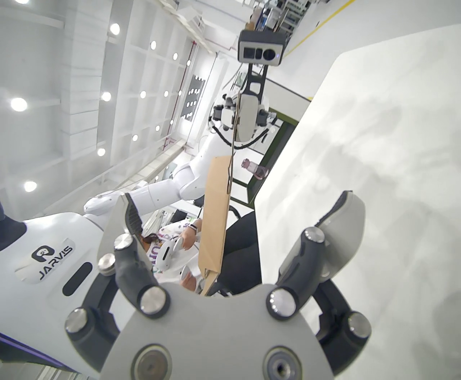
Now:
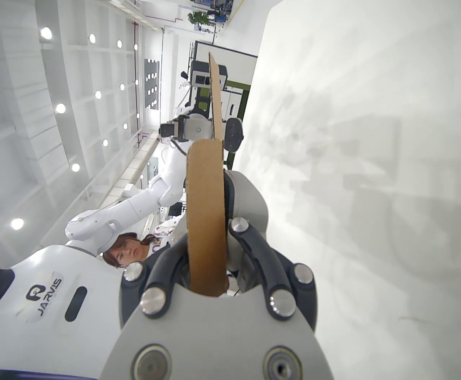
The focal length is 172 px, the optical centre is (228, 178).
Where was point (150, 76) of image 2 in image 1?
[193, 91]
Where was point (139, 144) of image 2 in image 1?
[165, 147]
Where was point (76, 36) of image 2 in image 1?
[140, 39]
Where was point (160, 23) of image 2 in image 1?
[216, 48]
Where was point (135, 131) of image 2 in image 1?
[165, 135]
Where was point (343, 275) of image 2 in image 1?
[392, 320]
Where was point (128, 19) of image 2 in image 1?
[188, 37]
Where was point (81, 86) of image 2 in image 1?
[130, 83]
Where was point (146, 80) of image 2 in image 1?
[189, 93]
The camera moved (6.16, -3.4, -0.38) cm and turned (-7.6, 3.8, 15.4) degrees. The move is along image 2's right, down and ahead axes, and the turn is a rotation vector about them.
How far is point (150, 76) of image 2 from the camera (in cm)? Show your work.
Same point in image 1: (193, 91)
Lens distortion: small
With the camera's turn undone = (193, 91) rotated by (7.6, -3.8, -15.4) degrees = (150, 74)
Parallax in y = 74 - 76 = -2 px, too small to triangulate
Depth by eye: about 577.1 cm
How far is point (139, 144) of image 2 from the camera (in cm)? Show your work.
Same point in image 1: (165, 147)
Lens distortion: small
With the camera's turn undone = (165, 147) rotated by (7.6, -3.8, -15.4) degrees = (140, 142)
Parallax in y = 142 - 144 = -2 px, too small to triangulate
Depth by eye: about 630.7 cm
